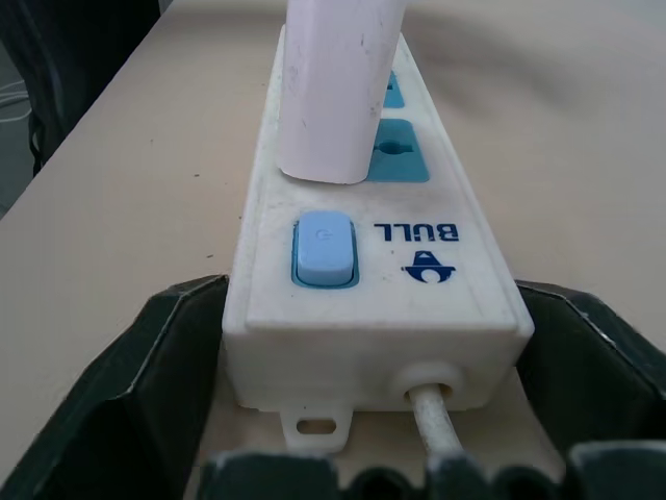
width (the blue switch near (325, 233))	0.5 inches.
